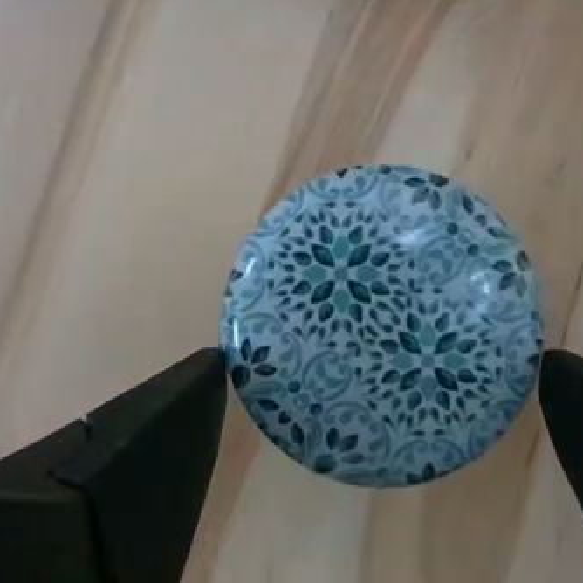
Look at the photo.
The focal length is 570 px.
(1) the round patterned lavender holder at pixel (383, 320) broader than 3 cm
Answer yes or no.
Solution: Yes.
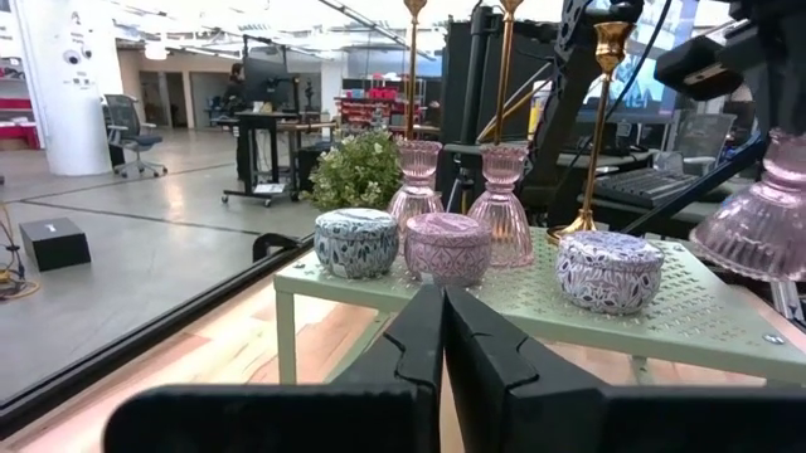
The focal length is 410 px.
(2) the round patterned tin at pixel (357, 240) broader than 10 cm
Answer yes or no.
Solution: No.
